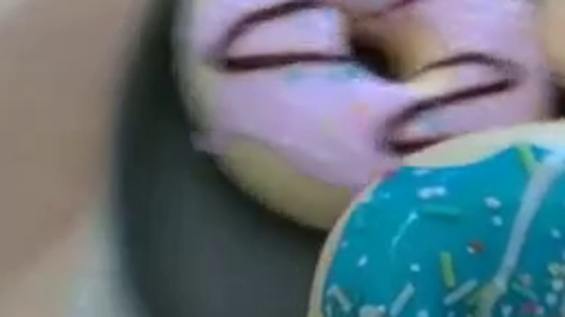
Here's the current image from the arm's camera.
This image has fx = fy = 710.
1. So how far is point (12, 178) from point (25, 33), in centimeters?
Around 3.6 cm, point to point.
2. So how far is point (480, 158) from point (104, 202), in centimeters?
Around 8.5 cm, point to point.
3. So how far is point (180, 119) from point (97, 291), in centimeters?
Around 3.9 cm, point to point.
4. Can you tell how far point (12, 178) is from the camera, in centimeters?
Approximately 15.3 cm.
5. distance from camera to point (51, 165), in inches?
6.2 in or so.
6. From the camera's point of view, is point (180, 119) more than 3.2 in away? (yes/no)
yes
